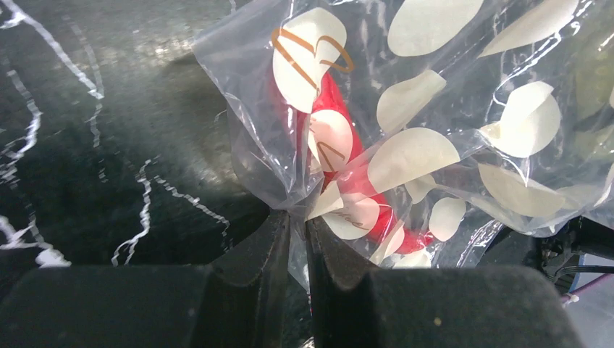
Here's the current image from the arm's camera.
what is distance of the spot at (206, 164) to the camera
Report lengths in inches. approx. 5.1 inches
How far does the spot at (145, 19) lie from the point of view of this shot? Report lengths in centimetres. approx. 11.0 centimetres
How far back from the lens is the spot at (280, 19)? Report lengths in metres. approx. 0.136 metres
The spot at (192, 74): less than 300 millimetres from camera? yes
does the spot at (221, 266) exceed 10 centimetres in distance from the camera no
